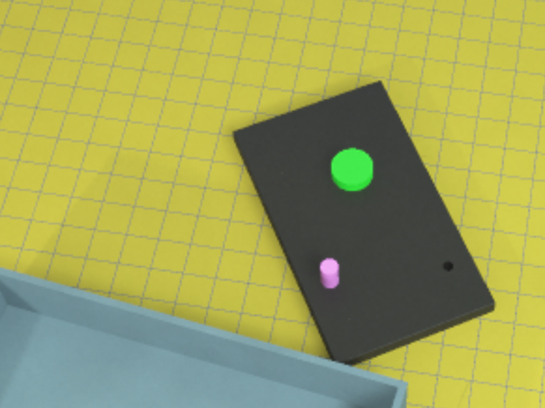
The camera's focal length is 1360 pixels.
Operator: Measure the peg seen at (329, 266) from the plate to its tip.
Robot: 0.7 inches
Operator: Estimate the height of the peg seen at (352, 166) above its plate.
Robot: 0.3 inches
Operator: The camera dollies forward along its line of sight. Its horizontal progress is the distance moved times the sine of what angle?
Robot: 30 deg
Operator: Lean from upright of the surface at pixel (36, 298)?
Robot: 0 deg
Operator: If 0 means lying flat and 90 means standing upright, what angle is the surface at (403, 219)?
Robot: 0 deg
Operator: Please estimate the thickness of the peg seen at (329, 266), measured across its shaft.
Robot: 0.4 inches
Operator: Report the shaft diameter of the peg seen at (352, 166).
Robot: 0.9 inches
